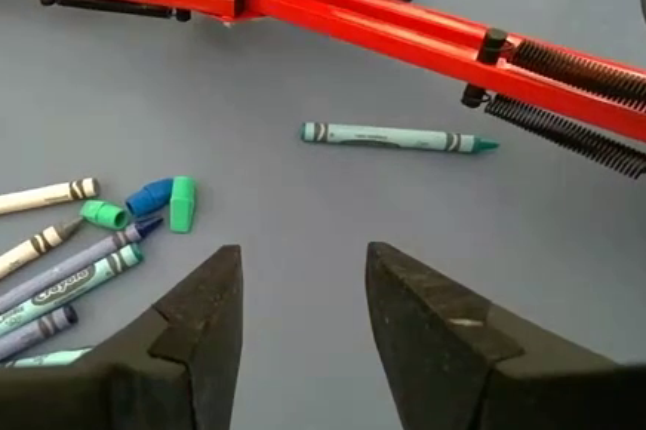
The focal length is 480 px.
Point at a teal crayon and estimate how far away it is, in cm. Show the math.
Location: (319, 132)
Endpoints: (301, 131), (497, 145)
Span in pixels = sqrt((497 - 301)^2 + (145 - 131)^2) = 196 px
True span: about 9.1 cm
Distance = focal length * true span / span in pixels = 480 * 9.1 / 196 = 22.3 cm
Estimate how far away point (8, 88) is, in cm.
25.4
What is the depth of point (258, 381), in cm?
18.8
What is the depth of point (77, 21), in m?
0.271
